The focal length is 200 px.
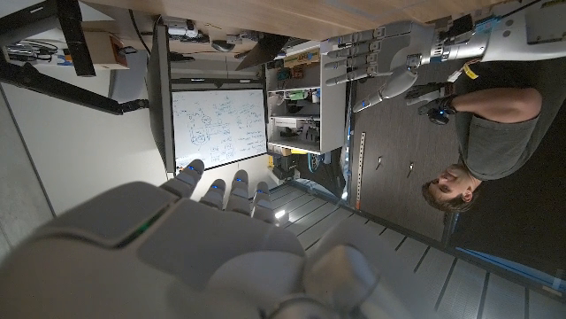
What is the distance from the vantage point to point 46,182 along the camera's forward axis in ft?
5.253

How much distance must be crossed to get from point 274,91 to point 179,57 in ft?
3.786

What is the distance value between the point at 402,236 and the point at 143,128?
8.990 feet

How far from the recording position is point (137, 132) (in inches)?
74.83

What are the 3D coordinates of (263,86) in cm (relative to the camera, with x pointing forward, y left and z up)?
(230.6, 17.8, 84.7)

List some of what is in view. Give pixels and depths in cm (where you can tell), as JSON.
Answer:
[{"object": "whiteboard", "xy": [218, 122], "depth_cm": 203.7}, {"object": "dark monitor", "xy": [159, 88], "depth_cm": 54.8}, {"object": "person", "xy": [483, 142]}]

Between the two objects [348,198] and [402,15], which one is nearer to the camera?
[402,15]

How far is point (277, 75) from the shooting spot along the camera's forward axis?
8.057 ft

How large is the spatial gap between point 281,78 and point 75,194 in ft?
7.555

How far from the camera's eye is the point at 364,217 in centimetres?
229.3

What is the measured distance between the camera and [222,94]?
6.546ft

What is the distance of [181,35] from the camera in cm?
73.5

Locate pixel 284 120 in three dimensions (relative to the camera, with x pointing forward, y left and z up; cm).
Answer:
(239.6, -6.3, 49.0)

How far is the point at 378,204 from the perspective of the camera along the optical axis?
2.167 meters

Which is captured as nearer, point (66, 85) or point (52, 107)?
point (66, 85)

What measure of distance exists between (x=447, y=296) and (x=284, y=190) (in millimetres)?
2002

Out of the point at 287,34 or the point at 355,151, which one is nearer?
the point at 287,34

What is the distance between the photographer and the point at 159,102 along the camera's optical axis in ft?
1.852
